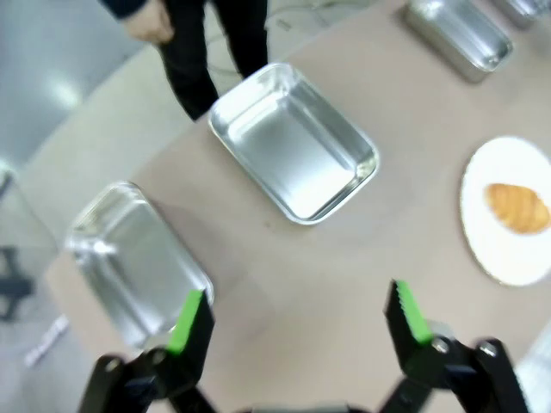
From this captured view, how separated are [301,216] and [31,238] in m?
1.672

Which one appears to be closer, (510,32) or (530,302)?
(530,302)

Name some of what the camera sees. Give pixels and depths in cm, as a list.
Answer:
- bread (516, 207): 33.8 cm

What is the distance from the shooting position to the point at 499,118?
396 millimetres

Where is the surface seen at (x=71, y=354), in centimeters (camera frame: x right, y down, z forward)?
(-100.8, 70.7, 119.7)

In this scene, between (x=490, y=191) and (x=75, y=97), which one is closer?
(x=490, y=191)

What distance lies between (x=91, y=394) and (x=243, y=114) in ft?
1.197

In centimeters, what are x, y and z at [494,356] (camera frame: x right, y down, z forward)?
(7.1, 4.7, 7.6)

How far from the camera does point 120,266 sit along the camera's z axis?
37.9 cm

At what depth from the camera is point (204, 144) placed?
0.403 m

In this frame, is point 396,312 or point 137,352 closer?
point 396,312

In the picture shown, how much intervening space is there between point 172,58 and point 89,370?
1.403 m

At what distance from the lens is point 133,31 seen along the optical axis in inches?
20.04

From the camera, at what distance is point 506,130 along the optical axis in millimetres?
392

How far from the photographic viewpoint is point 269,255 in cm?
37.8

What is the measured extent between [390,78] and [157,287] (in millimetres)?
436

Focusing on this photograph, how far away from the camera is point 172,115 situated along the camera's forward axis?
1.402 m

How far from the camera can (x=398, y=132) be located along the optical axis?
0.397 meters
